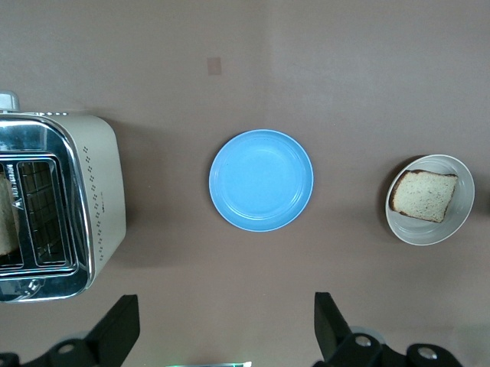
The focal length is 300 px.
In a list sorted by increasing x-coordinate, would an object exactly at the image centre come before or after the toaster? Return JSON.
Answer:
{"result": "after"}
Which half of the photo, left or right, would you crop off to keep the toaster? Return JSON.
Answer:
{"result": "right"}
